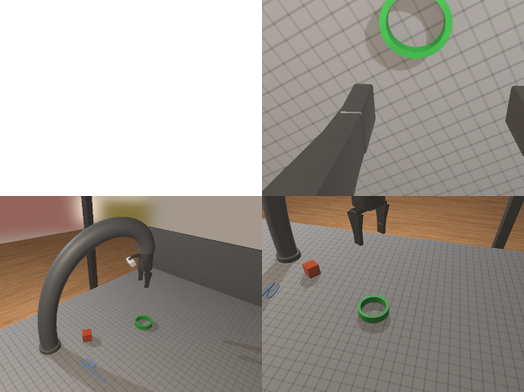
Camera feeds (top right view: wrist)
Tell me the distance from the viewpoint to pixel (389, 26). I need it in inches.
13.4 in.
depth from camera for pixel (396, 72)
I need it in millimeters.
373 mm.
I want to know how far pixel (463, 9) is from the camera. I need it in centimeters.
31.8 cm.
